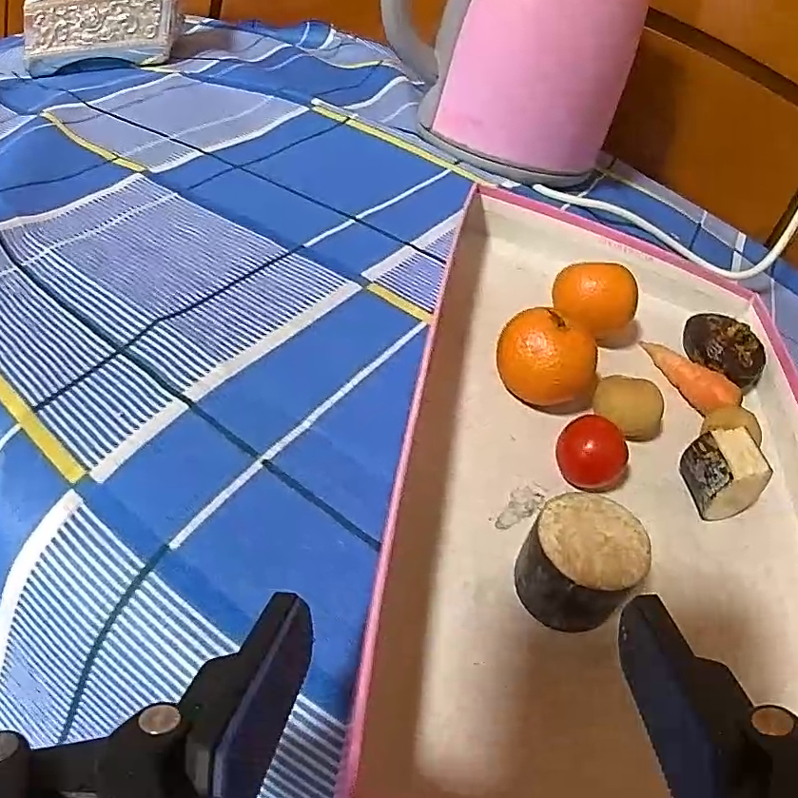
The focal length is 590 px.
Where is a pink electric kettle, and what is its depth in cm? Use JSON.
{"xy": [528, 65], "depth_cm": 32.7}
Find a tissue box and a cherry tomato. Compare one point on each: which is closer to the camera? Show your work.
Tissue box: at (79, 18), depth ≈ 36.3 cm
Cherry tomato: at (592, 447), depth ≈ 20.0 cm
Comparison: 20.0 < 36.3
Closer: cherry tomato
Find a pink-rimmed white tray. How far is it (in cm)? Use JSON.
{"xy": [496, 730], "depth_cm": 14.7}
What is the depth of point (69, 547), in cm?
14.7
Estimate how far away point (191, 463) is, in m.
0.174
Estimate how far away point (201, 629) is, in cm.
14.5
